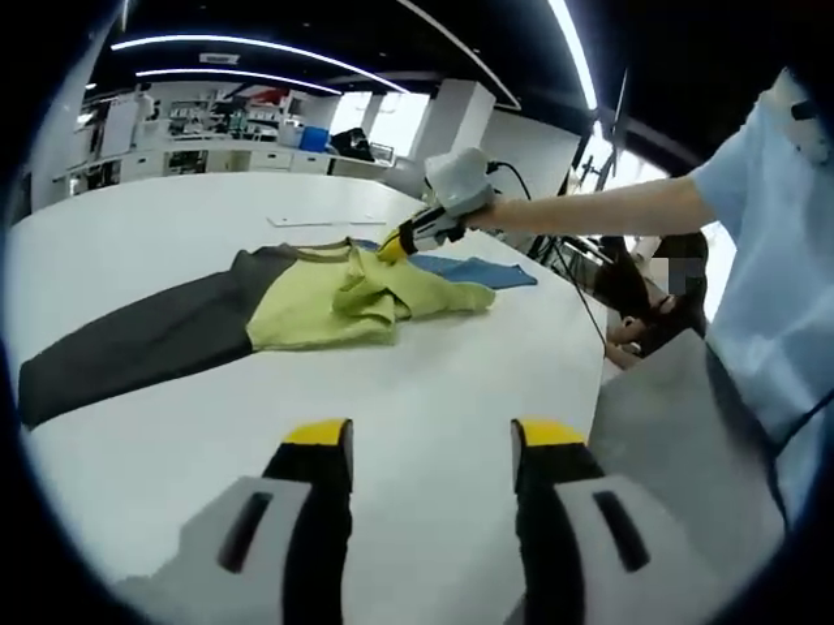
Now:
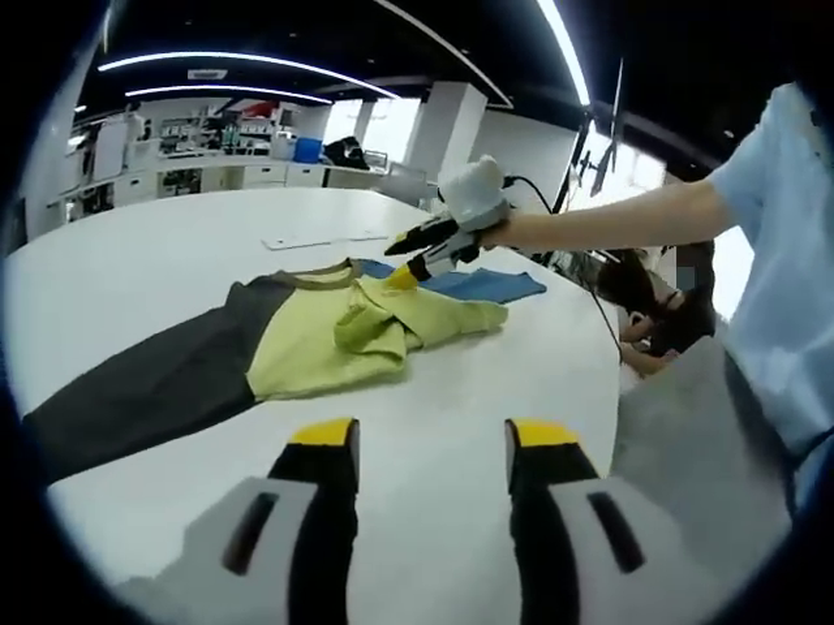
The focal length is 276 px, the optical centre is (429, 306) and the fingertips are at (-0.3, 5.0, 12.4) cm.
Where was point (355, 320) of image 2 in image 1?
[352, 289]
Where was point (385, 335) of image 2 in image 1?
[377, 304]
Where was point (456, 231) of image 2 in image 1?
[443, 213]
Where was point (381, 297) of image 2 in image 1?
[374, 269]
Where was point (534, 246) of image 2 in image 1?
[516, 229]
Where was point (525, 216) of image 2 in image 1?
[509, 201]
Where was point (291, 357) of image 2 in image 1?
[288, 315]
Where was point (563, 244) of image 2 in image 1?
[544, 228]
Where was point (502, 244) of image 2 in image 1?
[487, 227]
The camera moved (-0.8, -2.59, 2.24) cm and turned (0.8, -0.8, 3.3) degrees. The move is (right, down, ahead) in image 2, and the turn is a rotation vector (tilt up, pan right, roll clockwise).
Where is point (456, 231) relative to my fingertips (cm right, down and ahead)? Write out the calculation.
Same point in image 1: (443, 213)
Lens distortion: too large to triangulate
Depth by eye ≈ 34.1 cm
Right of the camera ≈ 3.4 cm
Down from the camera ≈ -9.6 cm
From the fingertips = (right, down, depth) - fingertips = (3.4, -9.6, 34.1) - (-0.3, 5.0, 12.4) = (3.7, -14.6, 21.7) cm
Between the fingers? no
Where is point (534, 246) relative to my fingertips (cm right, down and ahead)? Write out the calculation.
Same point in image 1: (516, 229)
Lens distortion: too large to triangulate
Depth by eye ≈ 30.0 cm
Right of the camera ≈ 12.3 cm
Down from the camera ≈ -7.0 cm
From the fingertips = (right, down, depth) - fingertips = (12.3, -7.0, 30.0) - (-0.3, 5.0, 12.4) = (12.6, -12.0, 17.6) cm
Between the fingers? no
